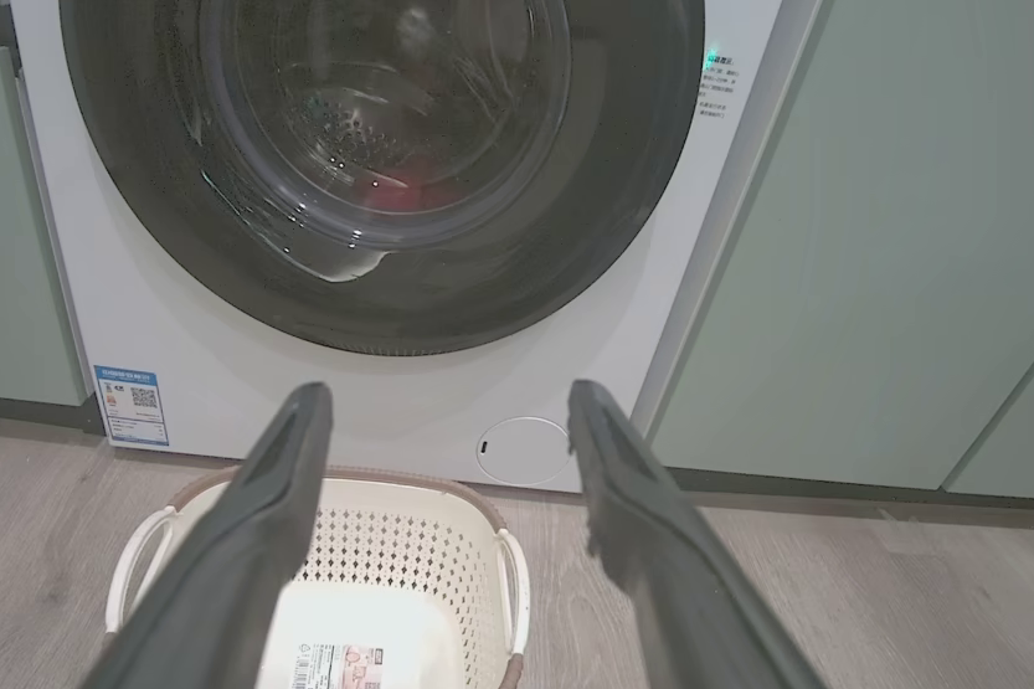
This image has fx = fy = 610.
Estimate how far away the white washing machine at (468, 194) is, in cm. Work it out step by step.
Physical span ≈ 61.6 cm
Opposite edges: (46, 194), (710, 194)
Span in pixels = 710 - 46 = 664 px
Depth = focal length * physical span / span in pixels = 610 * 61.6 / 664 = 56.6 cm
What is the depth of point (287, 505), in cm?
8.2
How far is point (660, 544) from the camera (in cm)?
7.0
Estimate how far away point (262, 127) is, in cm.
55.1
